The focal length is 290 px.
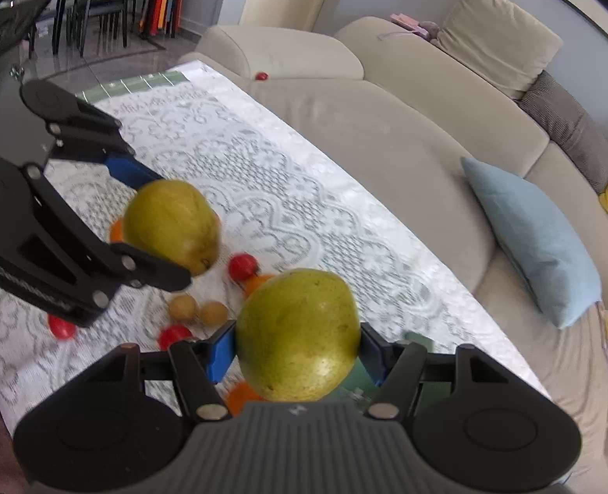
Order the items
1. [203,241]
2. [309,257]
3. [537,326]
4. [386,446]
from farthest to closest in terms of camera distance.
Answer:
[537,326] > [309,257] > [203,241] > [386,446]

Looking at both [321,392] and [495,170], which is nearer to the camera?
[321,392]

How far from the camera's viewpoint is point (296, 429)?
47 mm

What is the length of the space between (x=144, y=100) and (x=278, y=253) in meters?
0.43

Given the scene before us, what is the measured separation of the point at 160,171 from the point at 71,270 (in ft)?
1.07

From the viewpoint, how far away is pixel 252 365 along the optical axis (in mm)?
110

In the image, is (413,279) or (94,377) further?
(413,279)

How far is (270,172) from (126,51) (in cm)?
234.2

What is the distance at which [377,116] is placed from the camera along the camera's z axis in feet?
2.31

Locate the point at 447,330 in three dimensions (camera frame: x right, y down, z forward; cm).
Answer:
(19.9, 11.3, 35.7)

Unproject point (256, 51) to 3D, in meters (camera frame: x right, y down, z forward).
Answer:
(-0.135, -0.581, 0.717)

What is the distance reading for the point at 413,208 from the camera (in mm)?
512

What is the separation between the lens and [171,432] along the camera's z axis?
1.76 inches

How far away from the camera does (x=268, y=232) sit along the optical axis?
36.0 centimetres

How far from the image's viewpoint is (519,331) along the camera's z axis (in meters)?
0.42

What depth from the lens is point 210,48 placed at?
0.72 meters

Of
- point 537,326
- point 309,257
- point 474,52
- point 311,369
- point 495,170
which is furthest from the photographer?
point 474,52

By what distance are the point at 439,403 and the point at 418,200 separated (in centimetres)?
52.6

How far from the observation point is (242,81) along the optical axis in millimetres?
677

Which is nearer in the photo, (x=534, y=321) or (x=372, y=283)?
(x=372, y=283)

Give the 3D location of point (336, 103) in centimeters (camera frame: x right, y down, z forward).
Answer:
(8.5, -37.1, 68.8)

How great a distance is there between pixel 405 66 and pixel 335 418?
1.25 metres

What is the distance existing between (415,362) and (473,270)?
0.51 m
